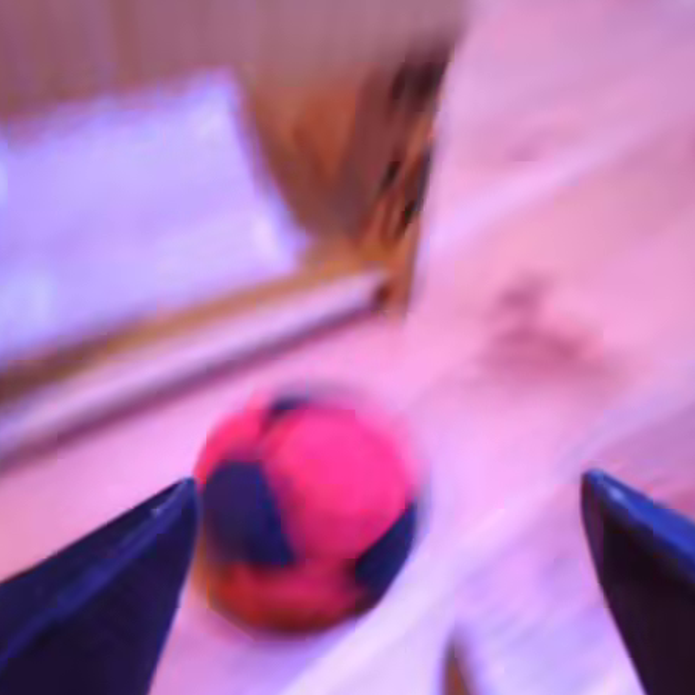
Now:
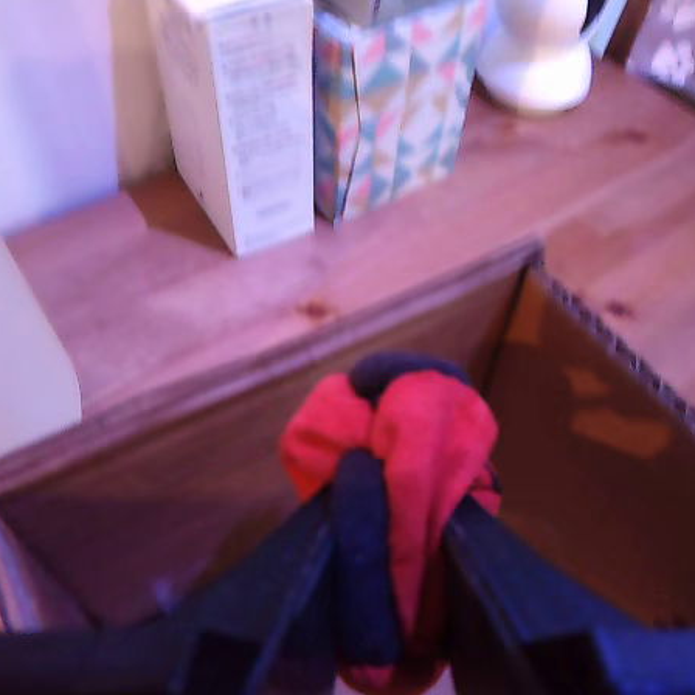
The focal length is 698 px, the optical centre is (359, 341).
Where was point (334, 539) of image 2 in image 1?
on the gripper
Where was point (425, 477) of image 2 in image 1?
moved
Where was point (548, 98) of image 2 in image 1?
out of view
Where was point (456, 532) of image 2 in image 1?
on the gripper
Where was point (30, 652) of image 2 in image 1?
on the gripper
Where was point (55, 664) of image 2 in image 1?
on the gripper
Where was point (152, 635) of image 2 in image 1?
on the gripper
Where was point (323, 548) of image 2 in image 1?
on the gripper
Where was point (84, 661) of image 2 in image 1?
on the gripper
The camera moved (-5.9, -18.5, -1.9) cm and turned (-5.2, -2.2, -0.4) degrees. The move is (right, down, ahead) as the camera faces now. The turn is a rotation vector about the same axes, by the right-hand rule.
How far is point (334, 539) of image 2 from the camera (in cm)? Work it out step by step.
In image 1: it moves with the camera, so can't triangulate
Depth by eye ~ 9.5 cm
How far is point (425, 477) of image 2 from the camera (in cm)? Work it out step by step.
In image 1: it moved, so can't triangulate
Depth by eye ~ 9.7 cm
